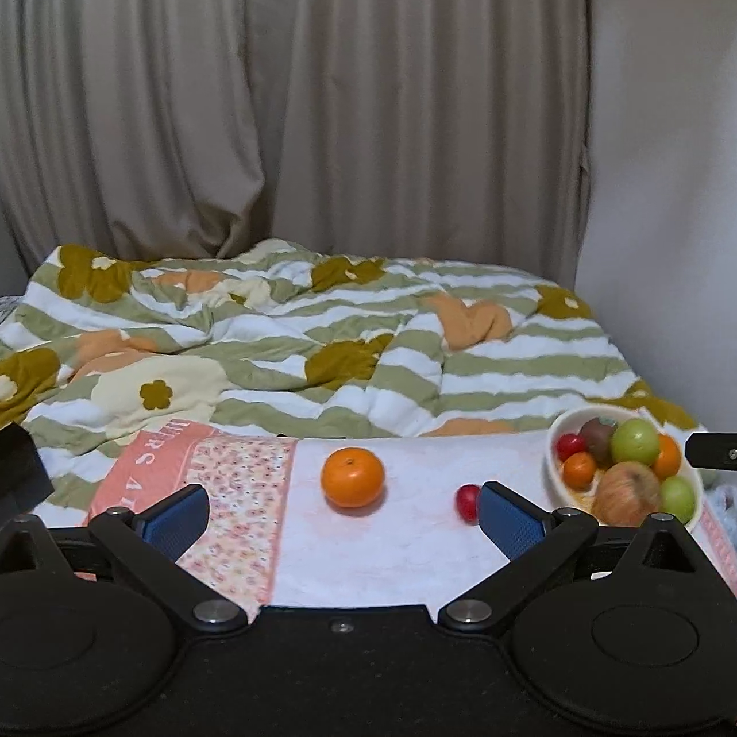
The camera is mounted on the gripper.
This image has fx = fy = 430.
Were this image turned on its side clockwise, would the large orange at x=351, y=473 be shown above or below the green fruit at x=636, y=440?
above
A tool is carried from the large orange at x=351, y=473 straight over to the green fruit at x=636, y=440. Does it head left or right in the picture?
right
